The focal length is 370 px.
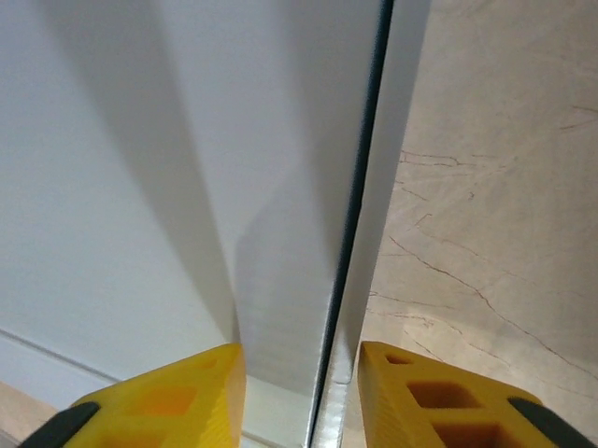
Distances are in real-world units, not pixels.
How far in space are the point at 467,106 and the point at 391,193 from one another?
0.028 meters

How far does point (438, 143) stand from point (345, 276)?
4.6cm

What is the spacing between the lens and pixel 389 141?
0.097 metres

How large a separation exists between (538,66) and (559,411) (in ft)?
0.302

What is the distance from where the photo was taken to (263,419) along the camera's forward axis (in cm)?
13.8

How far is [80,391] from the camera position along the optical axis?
6.85 inches

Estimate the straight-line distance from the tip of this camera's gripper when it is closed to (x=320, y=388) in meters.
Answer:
0.040

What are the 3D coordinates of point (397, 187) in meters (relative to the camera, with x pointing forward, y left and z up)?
(0.100, -0.028, 0.010)

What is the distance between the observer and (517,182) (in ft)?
0.296

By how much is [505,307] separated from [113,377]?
15.8 cm

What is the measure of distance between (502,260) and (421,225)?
0.022 m

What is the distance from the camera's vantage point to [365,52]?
0.093m

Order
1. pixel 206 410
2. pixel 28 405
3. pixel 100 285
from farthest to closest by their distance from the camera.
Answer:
1. pixel 28 405
2. pixel 100 285
3. pixel 206 410

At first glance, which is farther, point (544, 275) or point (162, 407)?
point (544, 275)

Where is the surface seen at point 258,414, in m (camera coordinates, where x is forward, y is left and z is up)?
(0.138, 0.014, -0.072)

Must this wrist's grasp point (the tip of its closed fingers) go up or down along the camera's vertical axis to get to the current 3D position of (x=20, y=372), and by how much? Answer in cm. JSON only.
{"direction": "down", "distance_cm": 4.1}

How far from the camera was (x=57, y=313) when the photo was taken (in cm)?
16.4

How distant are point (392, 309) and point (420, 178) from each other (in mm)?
40

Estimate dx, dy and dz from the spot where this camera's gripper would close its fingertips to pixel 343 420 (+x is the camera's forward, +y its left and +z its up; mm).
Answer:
(32, -15, -32)

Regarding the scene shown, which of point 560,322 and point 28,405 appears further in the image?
point 28,405

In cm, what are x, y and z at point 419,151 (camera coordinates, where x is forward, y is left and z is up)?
(9.6, -3.3, 1.9)

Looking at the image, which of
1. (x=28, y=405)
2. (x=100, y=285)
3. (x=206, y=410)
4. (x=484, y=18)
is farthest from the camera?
(x=28, y=405)

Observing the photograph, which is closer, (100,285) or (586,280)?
(586,280)

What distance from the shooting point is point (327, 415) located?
12.4 centimetres

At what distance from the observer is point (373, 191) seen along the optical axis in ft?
0.336

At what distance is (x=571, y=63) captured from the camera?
0.080 meters

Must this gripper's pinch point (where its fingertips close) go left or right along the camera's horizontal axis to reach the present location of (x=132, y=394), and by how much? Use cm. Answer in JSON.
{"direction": "left", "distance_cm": 3.1}
